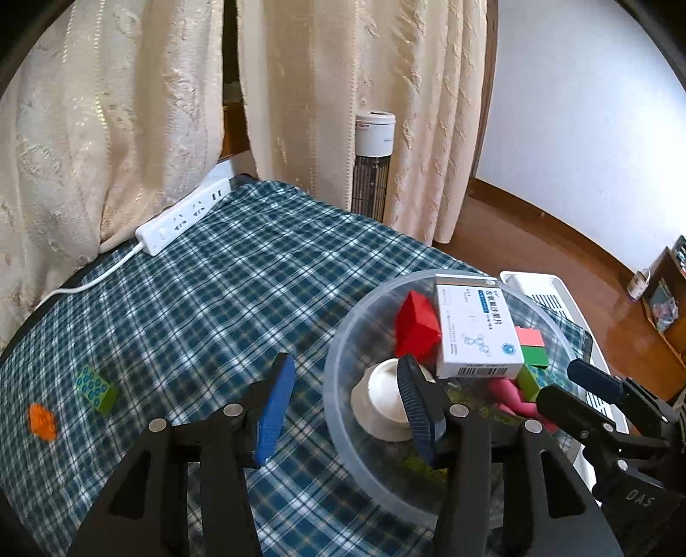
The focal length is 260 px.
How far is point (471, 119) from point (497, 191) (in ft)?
4.577

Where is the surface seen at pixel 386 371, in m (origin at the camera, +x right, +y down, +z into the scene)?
(0.030, 0.058, 0.181)

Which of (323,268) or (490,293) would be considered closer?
(490,293)

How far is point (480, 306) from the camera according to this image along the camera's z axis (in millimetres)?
195

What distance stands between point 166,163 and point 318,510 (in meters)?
0.404

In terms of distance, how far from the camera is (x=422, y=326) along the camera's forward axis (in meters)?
0.172

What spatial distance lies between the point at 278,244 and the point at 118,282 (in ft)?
0.814

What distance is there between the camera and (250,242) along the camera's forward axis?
327 millimetres

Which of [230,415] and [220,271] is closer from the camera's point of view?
[230,415]

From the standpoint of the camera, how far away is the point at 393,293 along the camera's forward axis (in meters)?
0.231

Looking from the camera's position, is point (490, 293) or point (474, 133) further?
point (474, 133)

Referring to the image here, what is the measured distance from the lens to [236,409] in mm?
78

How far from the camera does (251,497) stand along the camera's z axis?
0.131 metres

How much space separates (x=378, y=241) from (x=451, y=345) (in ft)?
0.624

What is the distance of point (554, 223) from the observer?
1.815 metres

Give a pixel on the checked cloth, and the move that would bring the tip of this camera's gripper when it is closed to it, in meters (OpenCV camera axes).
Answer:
[222, 300], offset (-0.127, -0.024, 0.127)

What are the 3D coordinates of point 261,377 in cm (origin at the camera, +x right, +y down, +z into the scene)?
(-6.8, 7.1, 20.0)

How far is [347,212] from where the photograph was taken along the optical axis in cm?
37.8
